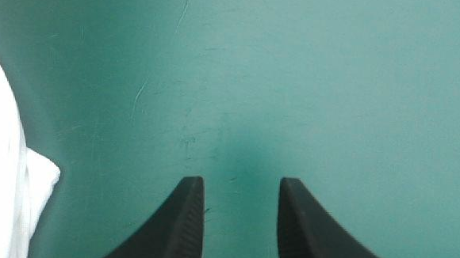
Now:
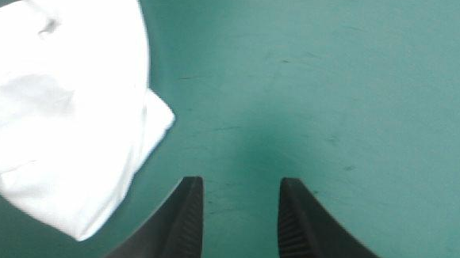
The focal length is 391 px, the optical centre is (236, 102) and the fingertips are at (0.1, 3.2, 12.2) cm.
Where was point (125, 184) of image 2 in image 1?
[23, 250]
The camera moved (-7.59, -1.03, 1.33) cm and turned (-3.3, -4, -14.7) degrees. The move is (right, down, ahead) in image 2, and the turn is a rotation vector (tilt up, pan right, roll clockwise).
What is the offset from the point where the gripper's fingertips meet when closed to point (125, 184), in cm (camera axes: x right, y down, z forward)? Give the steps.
In image 1: (23, 250)
Lens distortion: small
With the camera's turn undone = (23, 250) rotated by (3.3, 4, 14.7) degrees = (34, 168)
Disparity in x = 34 − 125 = -91 px
Pixels from centre = 34 − 236 = -202 px
Depth = (focal length × move right − pixels from centre × move ahead) ÷ disparity = (391 × (-7.59) − (-202) × 1.33) ÷ (-91) = (-2967.69 − (-268.66)) ÷ (-91) = -2699.03 ÷ (-91) = 29.7 cm
Right of the camera = (x − centre x) × depth ÷ focal length = (125 − 236) × 29.7 ÷ 391 = -8.4 cm
Down from the camera = (y − centre y) × depth ÷ focal length = (184 − 102) × 29.7 ÷ 391 = 6.2 cm
From the fingertips = (right, down, depth) − fingertips = (-8.4, 6.2, 29.7) − (0.1, 3.2, 12.2) = (-8.5, 3.0, 17.5) cm
If I closed now, would that point be between the fingertips? no
